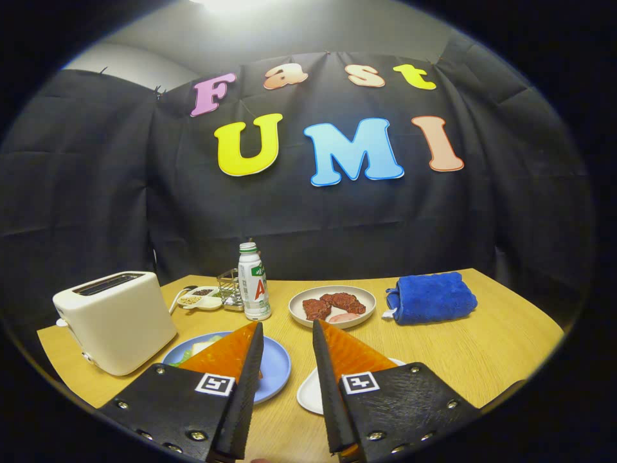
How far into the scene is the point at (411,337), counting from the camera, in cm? 31.2 centimetres
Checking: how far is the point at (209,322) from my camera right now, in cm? 41.3 centimetres
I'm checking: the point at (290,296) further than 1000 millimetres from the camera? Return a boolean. False
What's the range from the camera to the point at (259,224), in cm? 77.5 centimetres
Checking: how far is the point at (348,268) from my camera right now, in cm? 73.8 centimetres
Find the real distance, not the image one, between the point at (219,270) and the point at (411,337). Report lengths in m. 0.771 metres
